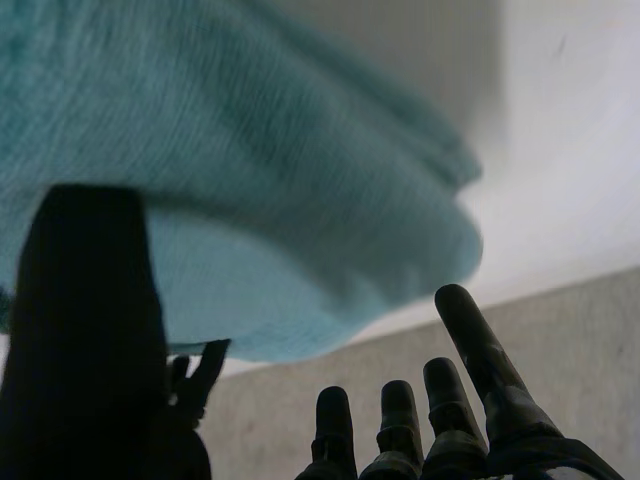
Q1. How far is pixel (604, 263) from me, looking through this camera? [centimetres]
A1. Estimated at 52.2 cm.

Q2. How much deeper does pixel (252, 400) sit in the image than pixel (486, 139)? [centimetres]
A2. That's about 41.1 cm.

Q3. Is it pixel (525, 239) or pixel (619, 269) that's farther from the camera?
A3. That's pixel (619, 269).

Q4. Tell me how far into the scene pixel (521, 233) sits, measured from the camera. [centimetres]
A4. The depth is 45.7 cm.

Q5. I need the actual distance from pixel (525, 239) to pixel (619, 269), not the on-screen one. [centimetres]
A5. They're about 19.4 cm apart.

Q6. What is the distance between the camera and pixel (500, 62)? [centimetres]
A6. I'd say 29.5 cm.

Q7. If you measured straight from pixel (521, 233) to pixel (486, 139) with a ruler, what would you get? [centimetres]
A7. ~15.9 cm

